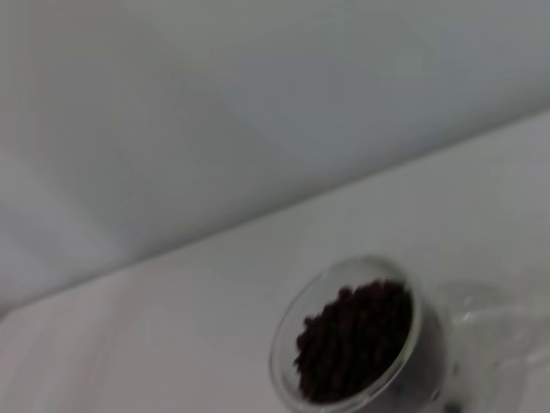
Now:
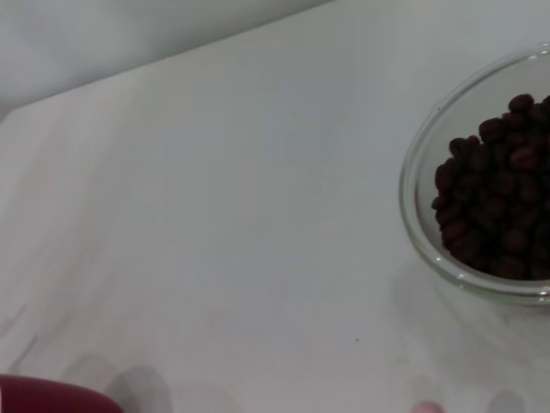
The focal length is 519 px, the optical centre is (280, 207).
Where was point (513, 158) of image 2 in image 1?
[339, 328]
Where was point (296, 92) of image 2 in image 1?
[240, 283]
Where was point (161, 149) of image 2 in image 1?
[136, 336]
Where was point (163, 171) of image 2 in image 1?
[137, 355]
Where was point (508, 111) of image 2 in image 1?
[339, 297]
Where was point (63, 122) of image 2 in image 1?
[56, 319]
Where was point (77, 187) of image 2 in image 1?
[65, 376]
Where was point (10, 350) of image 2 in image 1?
out of view
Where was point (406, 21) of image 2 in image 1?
[313, 227]
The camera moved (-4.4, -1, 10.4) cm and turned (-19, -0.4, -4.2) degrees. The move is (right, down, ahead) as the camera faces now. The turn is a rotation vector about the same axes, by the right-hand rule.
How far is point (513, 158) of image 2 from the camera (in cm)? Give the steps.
In image 1: (339, 328)
Lens distortion: small
With the camera's turn undone = (339, 328) rotated by (19, 0.4, 4.2) degrees = (339, 158)
Shift in x = 339 - 513 = -174 px
Pixels from centre = 339 - 280 = 59 px
Depth = (focal length · move right - pixels from centre · move ahead) / shift = (519 · (-4.4) - 59 · 10.4) / (-174) = (-2283.6 - 613.6) / (-174) = -2897.2 / (-174) = 16.7 cm
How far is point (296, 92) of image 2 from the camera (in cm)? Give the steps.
In image 1: (240, 283)
Lens distortion: small
With the camera's turn undone = (240, 283) rotated by (19, 0.4, 4.2) degrees = (244, 106)
Shift in x = 244 - 296 = -52 px
Pixels from centre = 244 - 280 = -36 px
Depth = (focal length · move right - pixels from centre · move ahead) / shift = (519 · (-4.4) - (-36) · 10.4) / (-52) = (-2283.6 - (-374.4)) / (-52) = -1909.2 / (-52) = 36.7 cm
